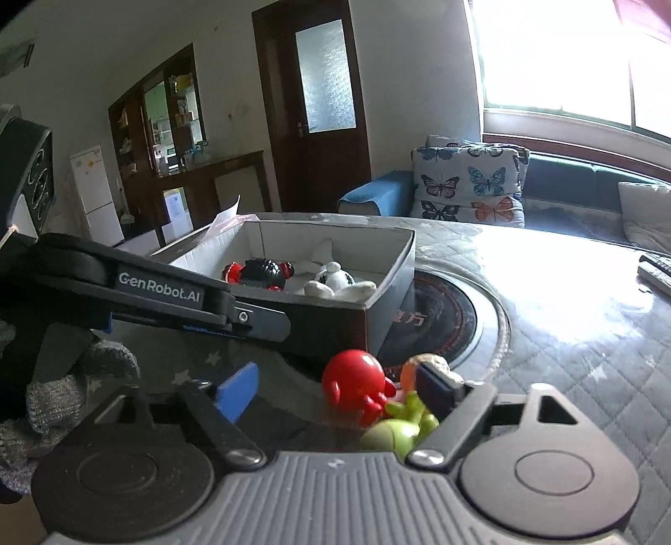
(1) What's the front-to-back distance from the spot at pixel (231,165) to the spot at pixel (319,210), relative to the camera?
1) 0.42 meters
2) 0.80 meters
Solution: 1
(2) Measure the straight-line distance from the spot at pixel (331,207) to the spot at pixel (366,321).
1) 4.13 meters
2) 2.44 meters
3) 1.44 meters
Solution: 2
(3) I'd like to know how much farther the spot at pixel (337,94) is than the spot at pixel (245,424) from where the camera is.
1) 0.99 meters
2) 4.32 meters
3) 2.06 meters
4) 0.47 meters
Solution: 3
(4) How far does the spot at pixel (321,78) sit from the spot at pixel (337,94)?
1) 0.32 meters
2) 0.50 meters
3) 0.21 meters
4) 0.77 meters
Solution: 3
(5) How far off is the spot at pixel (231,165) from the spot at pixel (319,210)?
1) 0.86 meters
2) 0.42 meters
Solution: 1
